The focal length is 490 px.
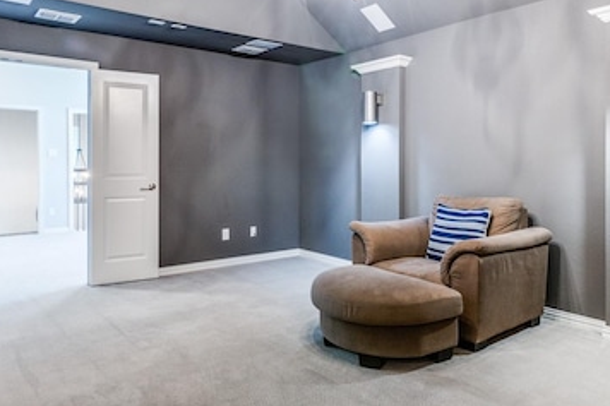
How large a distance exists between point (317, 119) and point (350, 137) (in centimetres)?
62

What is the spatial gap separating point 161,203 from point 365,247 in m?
2.52

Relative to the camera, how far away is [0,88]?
7.99 meters

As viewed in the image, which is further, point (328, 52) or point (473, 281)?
point (328, 52)

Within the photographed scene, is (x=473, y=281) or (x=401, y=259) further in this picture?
(x=401, y=259)

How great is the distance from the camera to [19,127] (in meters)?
8.89

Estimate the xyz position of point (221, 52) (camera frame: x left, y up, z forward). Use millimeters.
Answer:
(920, 1694, 5425)

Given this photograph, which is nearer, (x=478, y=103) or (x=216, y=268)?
(x=478, y=103)

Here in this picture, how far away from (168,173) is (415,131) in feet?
8.60

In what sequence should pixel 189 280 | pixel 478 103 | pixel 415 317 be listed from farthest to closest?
pixel 189 280 → pixel 478 103 → pixel 415 317

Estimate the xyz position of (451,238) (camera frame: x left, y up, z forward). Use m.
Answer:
(-1.10, -0.26, 3.64)

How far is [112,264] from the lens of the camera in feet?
16.0

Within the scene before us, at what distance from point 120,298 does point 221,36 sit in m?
2.61

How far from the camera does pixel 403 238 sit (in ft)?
12.7

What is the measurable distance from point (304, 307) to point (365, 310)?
4.30 feet

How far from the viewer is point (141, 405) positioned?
247 centimetres

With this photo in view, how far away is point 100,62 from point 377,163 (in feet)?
9.58

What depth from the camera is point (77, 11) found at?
3975mm

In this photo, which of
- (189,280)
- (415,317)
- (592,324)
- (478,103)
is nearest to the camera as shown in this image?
(415,317)

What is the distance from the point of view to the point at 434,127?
14.9 feet

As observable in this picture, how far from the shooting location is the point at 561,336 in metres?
3.36

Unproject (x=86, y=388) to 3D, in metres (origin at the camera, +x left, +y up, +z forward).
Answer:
(1.13, -0.96, 2.66)

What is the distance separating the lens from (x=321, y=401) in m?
2.46
